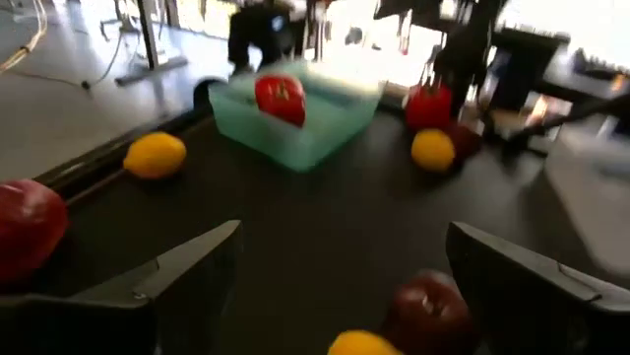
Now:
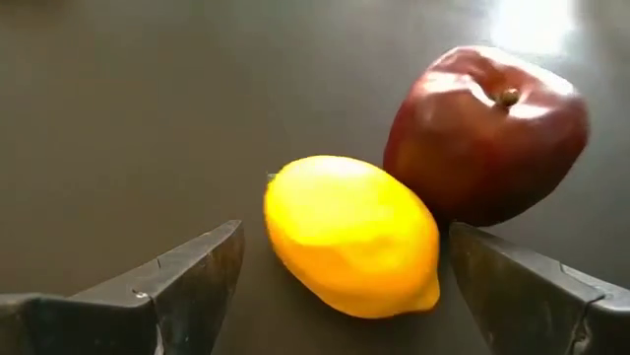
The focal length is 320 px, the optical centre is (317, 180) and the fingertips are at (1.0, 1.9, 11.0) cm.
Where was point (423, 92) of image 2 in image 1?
[404, 299]
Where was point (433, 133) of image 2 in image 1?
[408, 323]
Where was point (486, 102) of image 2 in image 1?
[428, 310]
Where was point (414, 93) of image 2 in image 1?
[400, 298]
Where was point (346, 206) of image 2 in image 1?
out of view
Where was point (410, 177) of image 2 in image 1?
[397, 341]
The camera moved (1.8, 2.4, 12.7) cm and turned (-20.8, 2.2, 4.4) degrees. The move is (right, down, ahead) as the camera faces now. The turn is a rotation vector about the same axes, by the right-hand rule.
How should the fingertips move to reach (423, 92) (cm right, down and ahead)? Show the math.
In image 1: (404, 299)
Lens distortion: small
Without the rotation = (404, 299) rotated by (20.8, -2.2, -4.4) degrees = (390, 171)
Shift in y = 171 - 92 = 79 px
Pixels from centre = 171 - 180 = -9 px
Depth = (focal length × move down - pixels from centre × move ahead) / shift = (320 × 2.4 - (-9) × 12.7) / 79 = (768 - (-114.3)) / 79 = 882.3 / 79 = 11.2 cm
Right of the camera = (x - centre x) × depth / focal length = (423 - 317) × 11.2 / 320 = 3.7 cm
Down from the camera = (y - centre y) × depth / focal length = (92 - 180) × 11.2 / 320 = -3.1 cm
Offset = (right, down, depth) - fingertips = (3.7, -3.1, 11.2) - (1.0, 1.9, 11.0) = (2.7, -5.0, 0.2) cm
Is that point where the fingertips would close? no
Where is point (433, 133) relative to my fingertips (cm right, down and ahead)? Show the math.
In image 1: (408, 323)
Lens distortion: small
Without the rotation = (408, 323) rotated by (20.8, -2.2, -4.4) degrees = (393, 192)
Shift in y = 192 - 133 = 59 px
Pixels from centre = 192 - 180 = 12 px
Depth = (focal length × move down - pixels from centre × move ahead) / shift = (320 × 2.4 - 12 × 12.7) / 59 = (768 - 152.4) / 59 = 615.6 / 59 = 10.4 cm
Right of the camera = (x - centre x) × depth / focal length = (433 - 317) × 10.4 / 320 = 3.8 cm
Down from the camera = (y - centre y) × depth / focal length = (133 - 180) × 10.4 / 320 = -1.5 cm
Offset = (right, down, depth) - fingertips = (3.8, -1.5, 10.4) - (1.0, 1.9, 11.0) = (2.8, -3.4, -0.6) cm
Is that point where the fingertips would close? no
